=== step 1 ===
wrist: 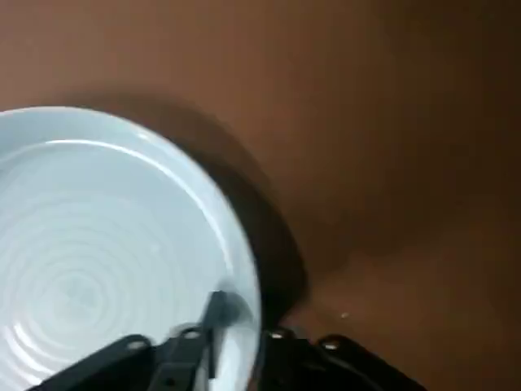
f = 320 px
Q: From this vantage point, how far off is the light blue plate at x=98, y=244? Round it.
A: approximately 16 centimetres
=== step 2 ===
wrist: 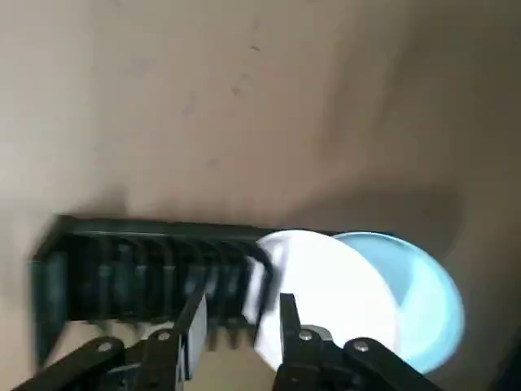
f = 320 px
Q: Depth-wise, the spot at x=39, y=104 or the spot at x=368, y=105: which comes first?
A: the spot at x=39, y=104
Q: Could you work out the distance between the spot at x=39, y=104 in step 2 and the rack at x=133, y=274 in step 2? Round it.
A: approximately 17 centimetres
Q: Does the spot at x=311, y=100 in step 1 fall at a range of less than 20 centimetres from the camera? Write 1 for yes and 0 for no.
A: 1
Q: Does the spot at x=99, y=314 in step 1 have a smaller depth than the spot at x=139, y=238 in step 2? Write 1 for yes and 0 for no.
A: 1
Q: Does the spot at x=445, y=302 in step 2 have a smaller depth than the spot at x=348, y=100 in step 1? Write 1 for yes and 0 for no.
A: 0
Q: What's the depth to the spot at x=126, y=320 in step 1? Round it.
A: approximately 16 centimetres
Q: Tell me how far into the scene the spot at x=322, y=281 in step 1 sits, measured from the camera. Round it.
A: approximately 16 centimetres
